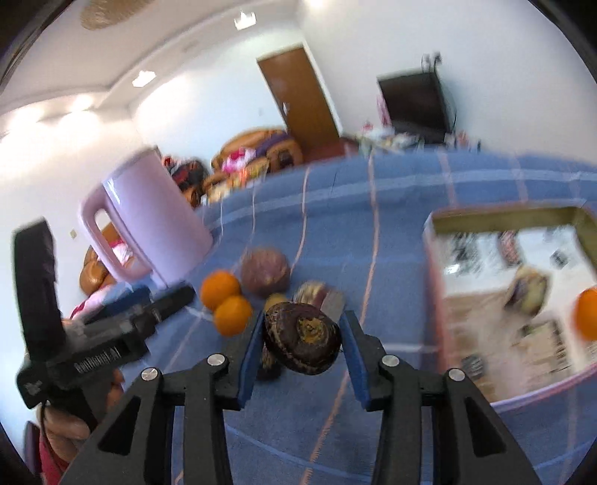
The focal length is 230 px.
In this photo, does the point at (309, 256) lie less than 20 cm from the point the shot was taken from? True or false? false
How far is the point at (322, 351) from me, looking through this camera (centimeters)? Around 10.2 cm.
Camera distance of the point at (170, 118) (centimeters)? Approximately 324.2 cm.
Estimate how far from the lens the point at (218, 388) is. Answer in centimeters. Around 6.6 cm.
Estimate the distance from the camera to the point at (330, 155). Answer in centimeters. About 331.8 cm from the camera.
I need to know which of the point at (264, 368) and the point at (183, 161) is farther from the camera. I think the point at (183, 161).
